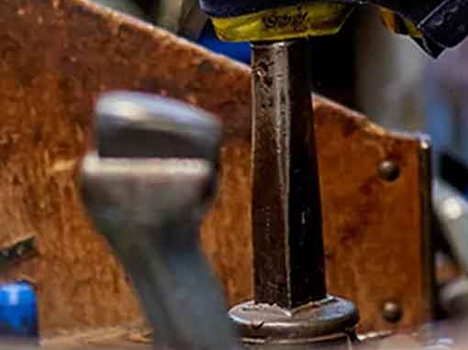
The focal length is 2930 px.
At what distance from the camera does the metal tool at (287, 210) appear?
About 6.5 feet from the camera.
